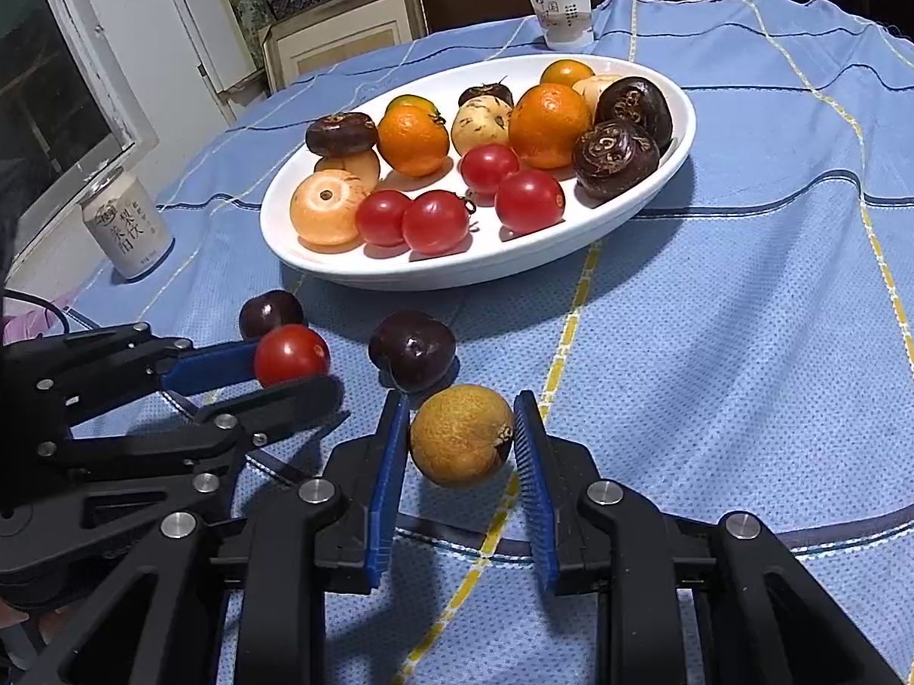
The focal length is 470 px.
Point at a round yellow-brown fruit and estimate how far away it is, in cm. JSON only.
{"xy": [459, 441], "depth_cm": 11.1}
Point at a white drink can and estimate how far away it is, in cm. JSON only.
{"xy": [129, 226], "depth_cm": 32.1}
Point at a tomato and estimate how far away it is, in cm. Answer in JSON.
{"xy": [291, 353], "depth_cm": 16.6}
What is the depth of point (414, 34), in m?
1.24
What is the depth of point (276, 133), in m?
0.50
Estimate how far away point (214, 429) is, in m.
0.12
